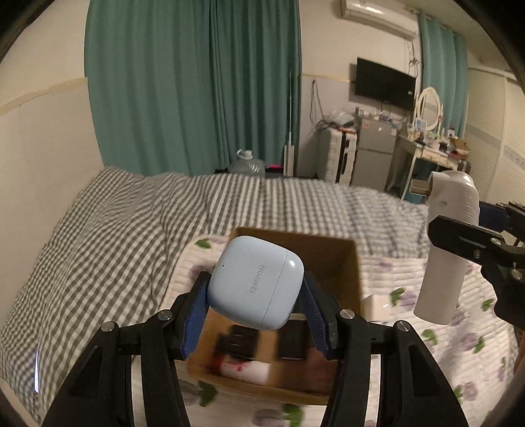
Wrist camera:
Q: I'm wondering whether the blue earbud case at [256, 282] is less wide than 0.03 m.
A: no
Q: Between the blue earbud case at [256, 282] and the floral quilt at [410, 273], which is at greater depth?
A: the floral quilt
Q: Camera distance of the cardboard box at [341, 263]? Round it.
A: ~31 cm
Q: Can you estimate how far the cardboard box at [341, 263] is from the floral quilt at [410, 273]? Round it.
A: ~21 cm
